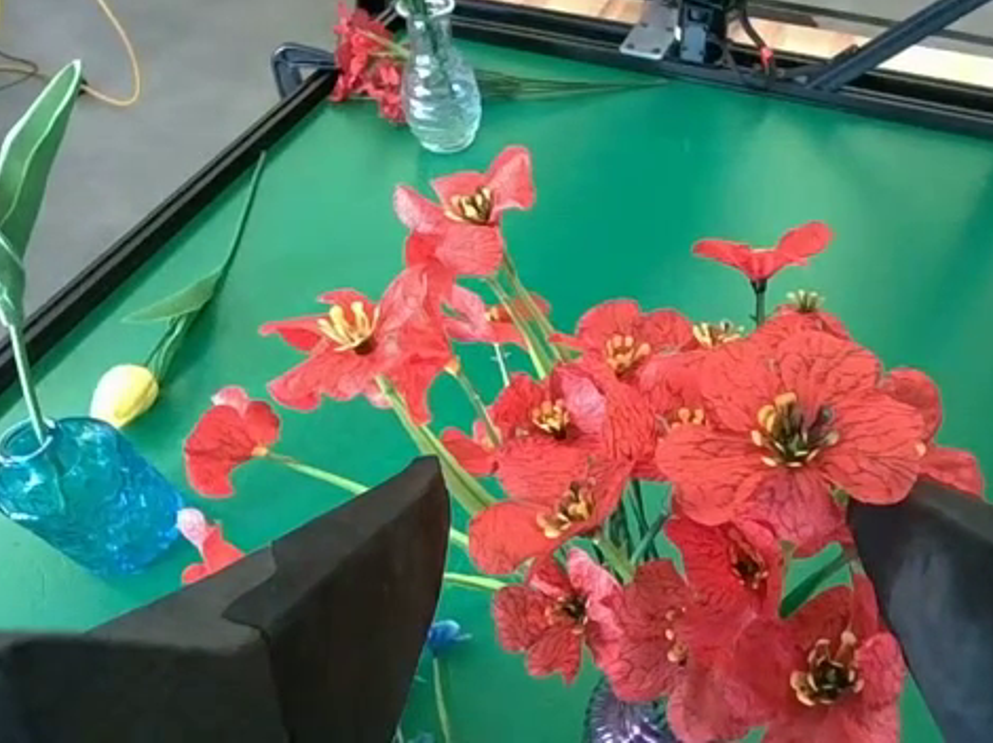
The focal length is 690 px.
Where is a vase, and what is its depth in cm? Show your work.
Position in the image: (77, 488)
Opposite edges: (4, 435), (169, 543)
Span in pixels = sqrt((169 - 4)^2 + (543 - 435)^2) = 197 px
True span: about 10.5 cm
Depth = focal length * true span / span in pixels = 690 * 10.5 / 197 = 36.8 cm
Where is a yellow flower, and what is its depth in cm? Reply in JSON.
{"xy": [129, 387], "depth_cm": 46.3}
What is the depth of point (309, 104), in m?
0.722
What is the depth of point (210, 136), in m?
2.196
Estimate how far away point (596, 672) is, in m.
0.378
